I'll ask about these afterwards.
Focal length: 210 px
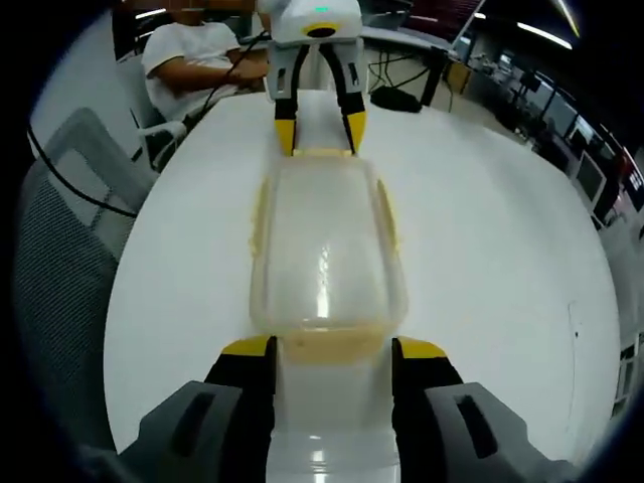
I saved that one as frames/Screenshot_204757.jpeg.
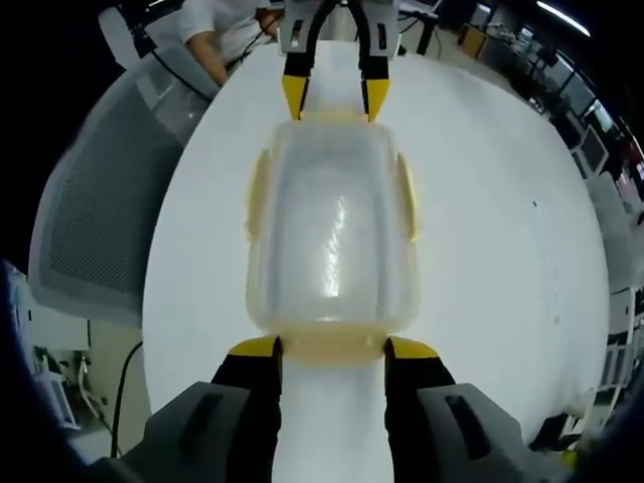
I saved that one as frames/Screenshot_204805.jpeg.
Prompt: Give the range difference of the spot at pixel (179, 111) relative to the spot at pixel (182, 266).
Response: approx. 52 mm

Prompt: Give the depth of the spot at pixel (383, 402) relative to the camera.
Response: approx. 159 mm

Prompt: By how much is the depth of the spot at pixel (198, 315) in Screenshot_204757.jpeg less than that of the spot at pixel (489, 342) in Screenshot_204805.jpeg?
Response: 45 mm

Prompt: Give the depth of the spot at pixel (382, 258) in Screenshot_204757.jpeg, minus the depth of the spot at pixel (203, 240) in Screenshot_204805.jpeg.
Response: -38 mm

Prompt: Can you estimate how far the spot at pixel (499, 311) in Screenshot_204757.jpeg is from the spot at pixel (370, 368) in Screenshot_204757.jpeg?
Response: approx. 134 mm

